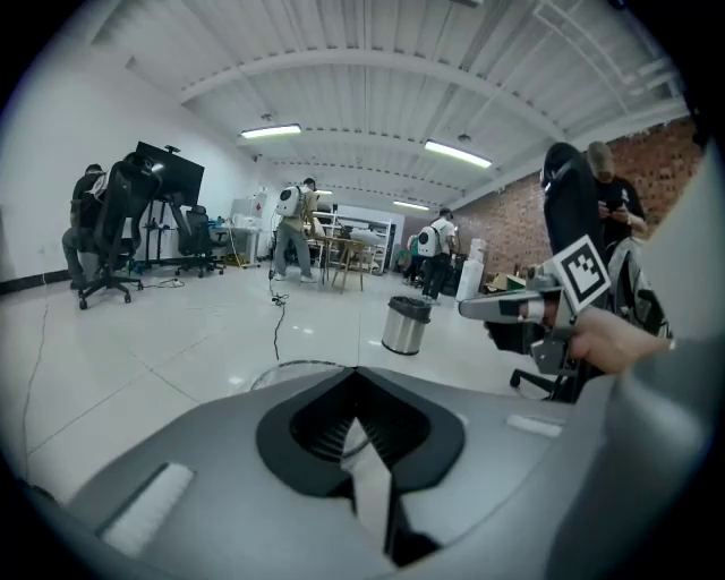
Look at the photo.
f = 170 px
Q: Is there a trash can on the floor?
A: Yes, a metallic trash can stands on the floor.
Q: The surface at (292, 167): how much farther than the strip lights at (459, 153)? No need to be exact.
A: 2.2m.
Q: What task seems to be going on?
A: Testing or using hand-held grippers
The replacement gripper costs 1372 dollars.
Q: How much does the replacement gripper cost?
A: 1372 dollars
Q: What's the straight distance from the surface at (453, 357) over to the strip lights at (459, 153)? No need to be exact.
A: 3.0m.
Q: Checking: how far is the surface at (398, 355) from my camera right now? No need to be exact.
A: 0.9m.
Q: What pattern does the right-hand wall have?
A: Reddish-brown brick pattern
